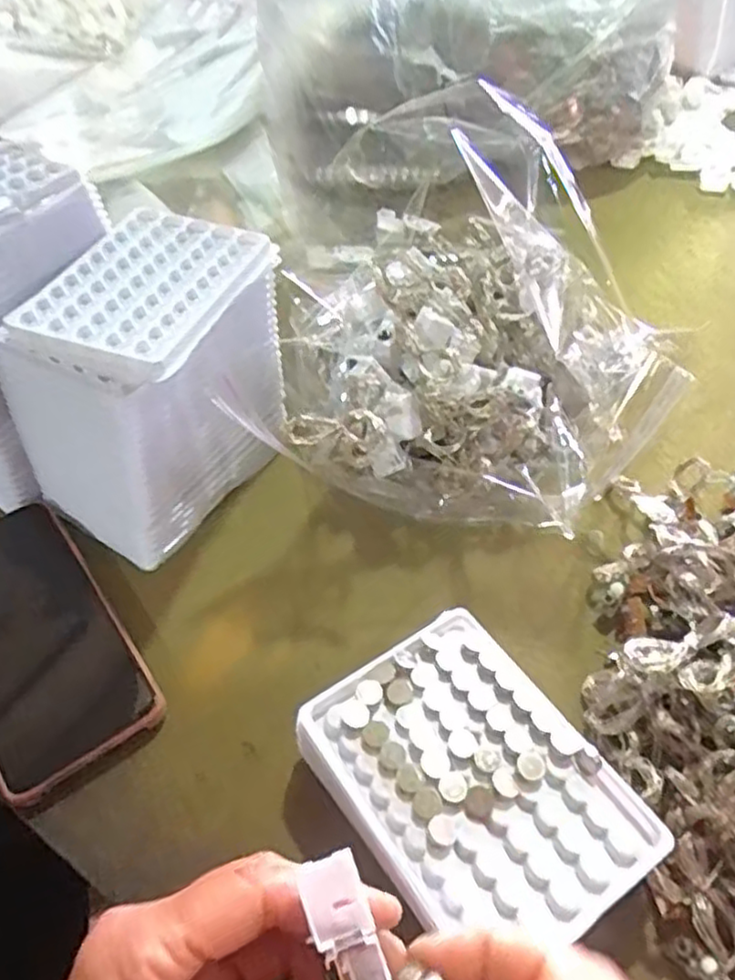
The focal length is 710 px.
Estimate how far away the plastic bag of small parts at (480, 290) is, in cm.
43.4
